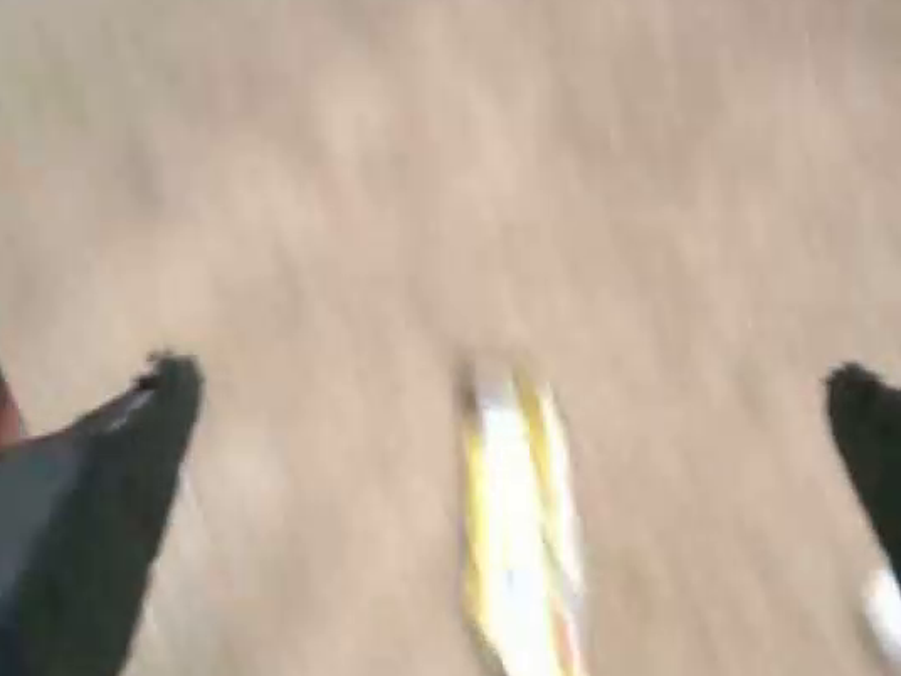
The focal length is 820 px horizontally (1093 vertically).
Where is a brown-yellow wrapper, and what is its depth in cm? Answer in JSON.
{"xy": [525, 547], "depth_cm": 54.6}
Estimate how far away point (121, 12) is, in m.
0.75
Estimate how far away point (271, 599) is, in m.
0.49
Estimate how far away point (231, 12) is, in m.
0.78
